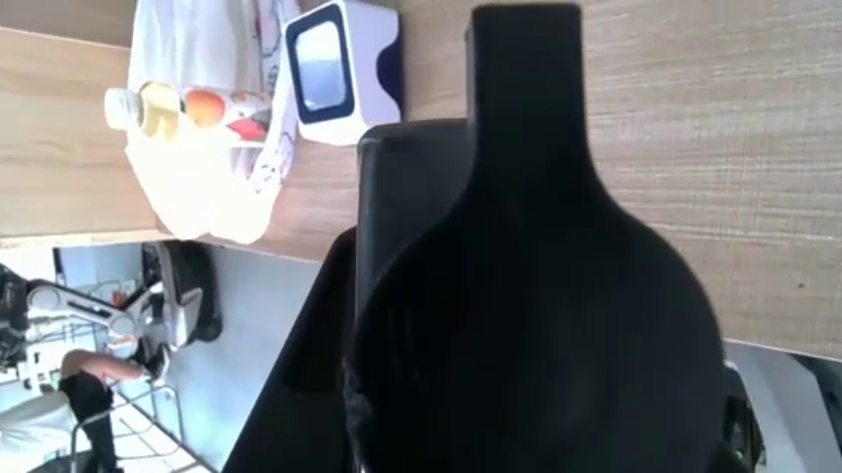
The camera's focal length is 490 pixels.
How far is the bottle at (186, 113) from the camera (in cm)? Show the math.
True size ≈ 5.4 cm
Endpoints: (184, 137), (189, 87)
Size in pixels = √((189 - 184)² + (137 - 87)²) = 50 px
Distance from the camera = focal length · true size / size in pixels = 490 · 5.4 / 50 = 52.9 cm
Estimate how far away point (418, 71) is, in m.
0.435
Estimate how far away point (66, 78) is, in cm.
81.7
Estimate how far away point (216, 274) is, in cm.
248.5
